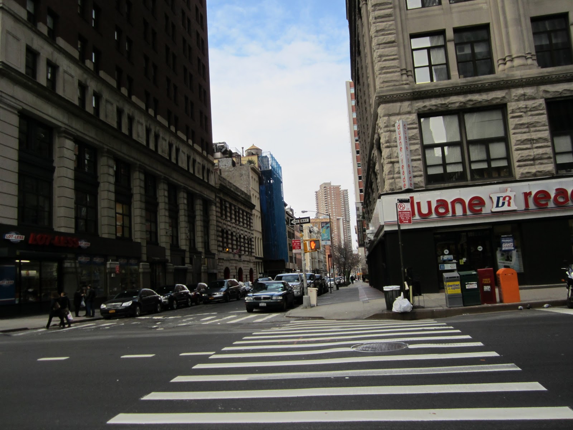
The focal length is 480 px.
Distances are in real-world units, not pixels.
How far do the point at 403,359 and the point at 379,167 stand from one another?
19475 millimetres

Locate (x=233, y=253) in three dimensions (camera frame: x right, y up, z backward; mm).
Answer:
(-7451, -5394, -67562)

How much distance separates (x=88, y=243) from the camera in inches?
1258

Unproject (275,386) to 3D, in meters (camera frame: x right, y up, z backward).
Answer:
(-0.16, -2.58, -7.28)

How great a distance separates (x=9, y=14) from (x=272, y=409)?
95.1 ft

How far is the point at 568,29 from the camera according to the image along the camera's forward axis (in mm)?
23594

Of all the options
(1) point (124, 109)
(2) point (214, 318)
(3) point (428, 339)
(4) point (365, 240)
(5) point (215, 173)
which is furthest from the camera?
(5) point (215, 173)

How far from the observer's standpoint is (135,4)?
44.2 meters

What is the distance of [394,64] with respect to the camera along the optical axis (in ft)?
77.9

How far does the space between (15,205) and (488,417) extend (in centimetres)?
2693

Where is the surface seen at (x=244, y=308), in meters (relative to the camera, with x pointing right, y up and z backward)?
(-2.47, -5.49, -28.36)

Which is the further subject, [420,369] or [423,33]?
[423,33]

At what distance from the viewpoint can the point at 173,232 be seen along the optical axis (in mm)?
48719

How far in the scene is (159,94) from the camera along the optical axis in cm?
4809

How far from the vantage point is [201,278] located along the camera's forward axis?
54188mm

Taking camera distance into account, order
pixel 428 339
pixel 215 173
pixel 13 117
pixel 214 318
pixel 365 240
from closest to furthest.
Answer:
pixel 428 339
pixel 214 318
pixel 13 117
pixel 365 240
pixel 215 173

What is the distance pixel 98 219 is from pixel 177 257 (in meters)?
14.1

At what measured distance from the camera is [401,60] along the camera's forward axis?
78.0ft

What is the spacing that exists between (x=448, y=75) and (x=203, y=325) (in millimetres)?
16735

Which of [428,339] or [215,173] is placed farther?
[215,173]

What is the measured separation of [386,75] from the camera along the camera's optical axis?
2375cm

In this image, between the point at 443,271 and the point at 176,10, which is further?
the point at 176,10

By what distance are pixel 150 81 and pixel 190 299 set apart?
23.0 meters
